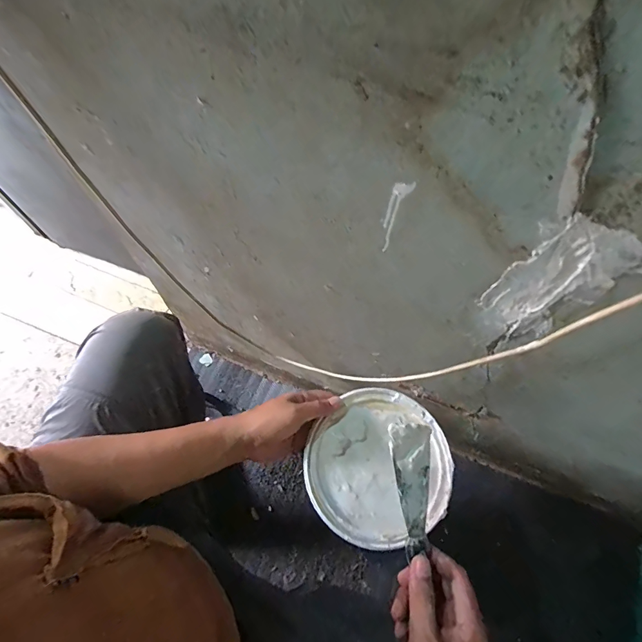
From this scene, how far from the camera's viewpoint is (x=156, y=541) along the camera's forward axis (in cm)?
37.3

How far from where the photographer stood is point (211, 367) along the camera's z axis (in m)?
0.910

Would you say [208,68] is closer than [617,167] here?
No

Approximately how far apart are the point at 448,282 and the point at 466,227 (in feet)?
0.240

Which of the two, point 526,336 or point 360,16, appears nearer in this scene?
point 360,16

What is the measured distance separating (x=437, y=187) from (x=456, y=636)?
0.368m

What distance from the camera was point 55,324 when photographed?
101.9 centimetres

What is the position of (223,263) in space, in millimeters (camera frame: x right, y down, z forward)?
(-139, -81, 523)

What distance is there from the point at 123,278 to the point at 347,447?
868mm

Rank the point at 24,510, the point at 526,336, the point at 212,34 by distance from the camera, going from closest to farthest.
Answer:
the point at 212,34, the point at 24,510, the point at 526,336

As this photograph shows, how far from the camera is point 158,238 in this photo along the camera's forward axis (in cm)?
53.4

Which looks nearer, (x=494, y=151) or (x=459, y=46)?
(x=459, y=46)

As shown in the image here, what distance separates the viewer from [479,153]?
9.57 inches

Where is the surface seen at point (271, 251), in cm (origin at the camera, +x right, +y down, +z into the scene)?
(-6.1, -8.6, 45.2)

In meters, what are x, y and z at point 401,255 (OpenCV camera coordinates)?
(0.078, -0.064, 0.356)

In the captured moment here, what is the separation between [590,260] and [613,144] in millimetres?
97

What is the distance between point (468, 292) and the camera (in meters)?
0.361

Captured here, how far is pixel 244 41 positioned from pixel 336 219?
6.06 inches

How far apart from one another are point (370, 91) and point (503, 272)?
18.8 cm

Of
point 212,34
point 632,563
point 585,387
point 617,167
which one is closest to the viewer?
point 617,167

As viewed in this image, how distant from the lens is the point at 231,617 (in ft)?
1.315

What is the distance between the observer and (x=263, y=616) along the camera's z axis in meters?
0.481

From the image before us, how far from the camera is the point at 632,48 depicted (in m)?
0.172
